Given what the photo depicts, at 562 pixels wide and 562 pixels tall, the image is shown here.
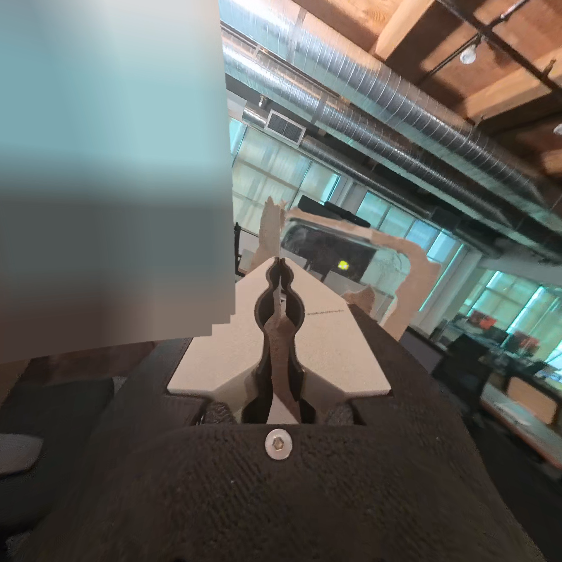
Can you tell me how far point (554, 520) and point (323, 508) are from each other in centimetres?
110.1

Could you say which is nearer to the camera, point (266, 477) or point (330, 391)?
point (266, 477)

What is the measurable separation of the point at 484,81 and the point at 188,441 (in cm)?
388.1

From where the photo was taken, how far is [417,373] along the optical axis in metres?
0.069

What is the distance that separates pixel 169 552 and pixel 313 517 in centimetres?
2.4

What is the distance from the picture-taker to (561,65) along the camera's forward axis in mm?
1810

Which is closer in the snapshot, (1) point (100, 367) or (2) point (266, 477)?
(2) point (266, 477)

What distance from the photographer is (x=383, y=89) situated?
2.372 metres

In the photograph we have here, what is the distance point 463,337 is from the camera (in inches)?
142.11

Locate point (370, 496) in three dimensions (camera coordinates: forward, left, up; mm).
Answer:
(43, -16, -39)

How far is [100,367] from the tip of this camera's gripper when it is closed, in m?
0.388

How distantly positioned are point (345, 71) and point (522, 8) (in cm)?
130.2

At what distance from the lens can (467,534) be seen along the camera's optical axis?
0.039 m

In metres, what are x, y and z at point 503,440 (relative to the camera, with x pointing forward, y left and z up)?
(0.757, -0.716, -0.512)

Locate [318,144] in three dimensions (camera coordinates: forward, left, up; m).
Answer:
(4.455, -0.716, 2.585)

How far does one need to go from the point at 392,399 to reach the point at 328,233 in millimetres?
96

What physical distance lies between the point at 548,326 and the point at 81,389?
694.0cm

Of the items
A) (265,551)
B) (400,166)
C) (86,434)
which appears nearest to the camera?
(265,551)

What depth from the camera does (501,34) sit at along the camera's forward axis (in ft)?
6.576

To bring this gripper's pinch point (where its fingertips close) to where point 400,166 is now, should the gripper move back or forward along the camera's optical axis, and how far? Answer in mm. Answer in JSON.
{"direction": "forward", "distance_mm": 3260}

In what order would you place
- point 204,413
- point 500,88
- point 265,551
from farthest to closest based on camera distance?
point 500,88 → point 204,413 → point 265,551

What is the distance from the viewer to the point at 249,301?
0.321ft

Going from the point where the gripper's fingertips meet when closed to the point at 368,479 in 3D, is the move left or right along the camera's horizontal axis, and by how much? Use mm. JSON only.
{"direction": "right", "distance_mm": 17}

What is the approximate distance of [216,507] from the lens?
0.042m

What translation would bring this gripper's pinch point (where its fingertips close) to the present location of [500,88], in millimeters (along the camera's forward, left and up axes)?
(2161, -2154, 1875)

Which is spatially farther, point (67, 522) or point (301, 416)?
point (301, 416)

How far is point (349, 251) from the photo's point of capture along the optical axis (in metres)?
0.132
